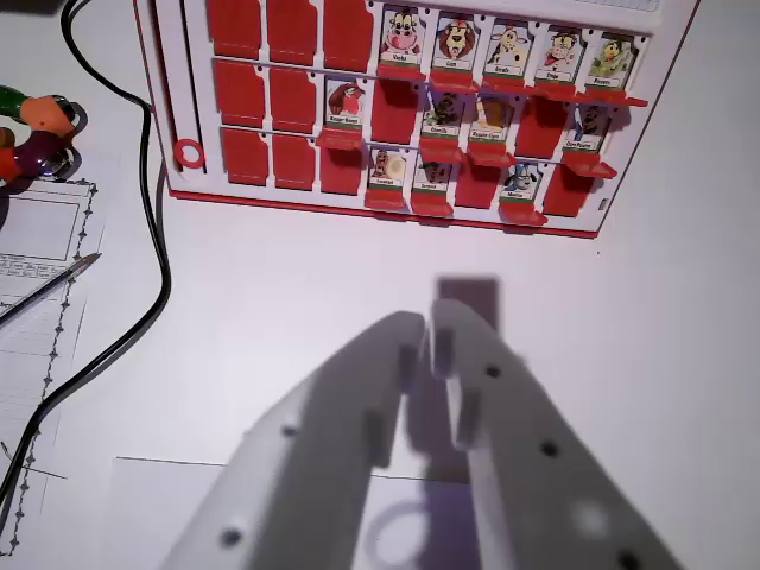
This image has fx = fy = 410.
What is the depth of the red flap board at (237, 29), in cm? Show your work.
Physical size: about 3.0 cm
Endpoints: (209, 29), (260, 29)
Size in the image = 260 - 209 = 51 px
Distance = focal length * physical size / size in the image = 410 * 3.0 / 51 = 24.1 cm
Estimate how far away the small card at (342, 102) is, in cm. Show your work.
Physical size: about 2.5 cm
Endpoints: (326, 102), (364, 103)
Size in the image = sqrt((364 - 326)^2 + (103 - 102)^2) = 38 px
Distance = focal length * physical size / size in the image = 410 * 2.5 / 38 = 27.0 cm
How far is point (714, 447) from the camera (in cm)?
28.3
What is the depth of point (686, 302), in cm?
31.0
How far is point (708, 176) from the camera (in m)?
0.338
